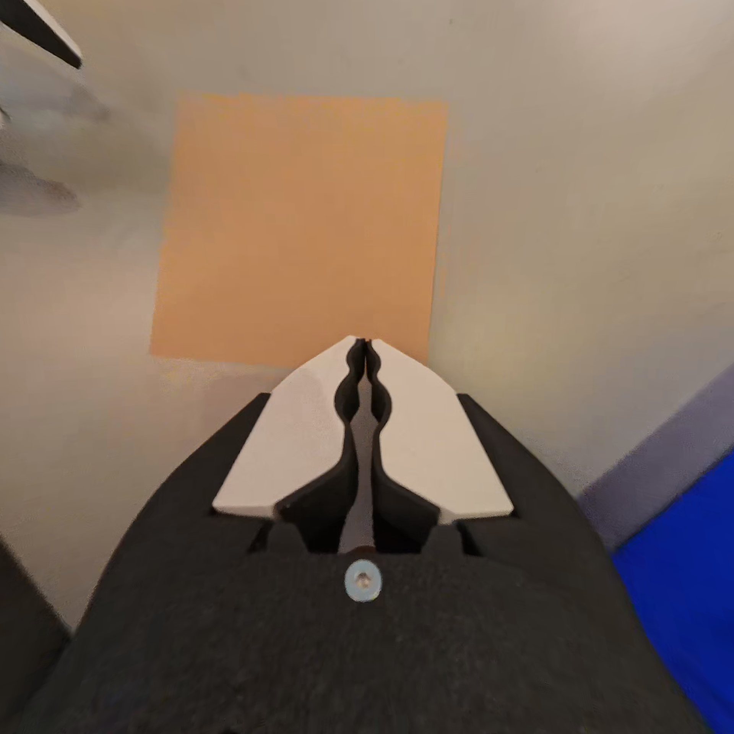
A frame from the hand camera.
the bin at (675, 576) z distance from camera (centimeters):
12.3
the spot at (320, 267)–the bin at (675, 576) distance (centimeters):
20.9
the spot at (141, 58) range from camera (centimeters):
17.9
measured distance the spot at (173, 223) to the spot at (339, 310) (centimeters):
10.8
